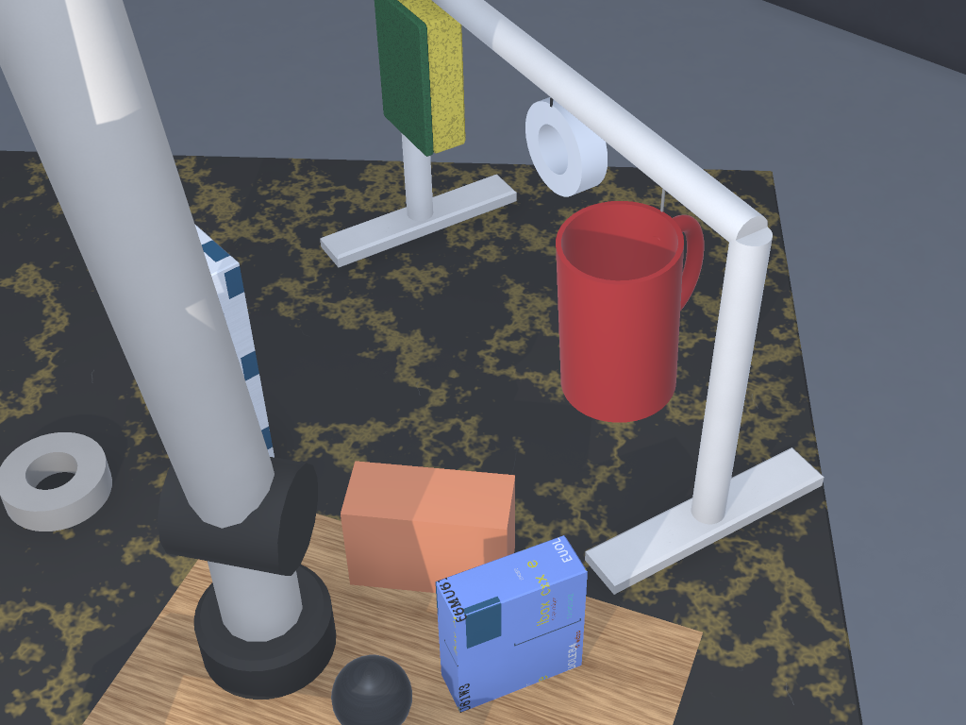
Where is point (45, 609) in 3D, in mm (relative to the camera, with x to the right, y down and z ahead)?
(-256, 144, 758)

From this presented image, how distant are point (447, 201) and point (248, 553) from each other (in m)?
0.462

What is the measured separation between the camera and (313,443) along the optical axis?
85.3 cm

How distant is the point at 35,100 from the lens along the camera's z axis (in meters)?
0.422

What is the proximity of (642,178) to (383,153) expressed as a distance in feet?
5.372

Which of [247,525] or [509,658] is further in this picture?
[509,658]

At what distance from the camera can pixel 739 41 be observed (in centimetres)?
295.7

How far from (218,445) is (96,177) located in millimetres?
165

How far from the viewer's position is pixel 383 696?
2.188 ft

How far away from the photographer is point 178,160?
1.096 m

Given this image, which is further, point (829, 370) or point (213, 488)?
point (829, 370)

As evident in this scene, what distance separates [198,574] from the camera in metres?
0.774

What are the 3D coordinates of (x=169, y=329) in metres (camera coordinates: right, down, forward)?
(-0.124, -0.013, 0.512)

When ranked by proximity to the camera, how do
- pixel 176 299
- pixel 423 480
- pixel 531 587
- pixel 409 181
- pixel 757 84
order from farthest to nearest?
pixel 757 84 → pixel 409 181 → pixel 423 480 → pixel 531 587 → pixel 176 299

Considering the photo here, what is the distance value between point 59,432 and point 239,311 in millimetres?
178

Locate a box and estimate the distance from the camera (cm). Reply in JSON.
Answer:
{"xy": [511, 622], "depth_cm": 66.7}

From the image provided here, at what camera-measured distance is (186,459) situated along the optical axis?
584 millimetres

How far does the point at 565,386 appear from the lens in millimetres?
758
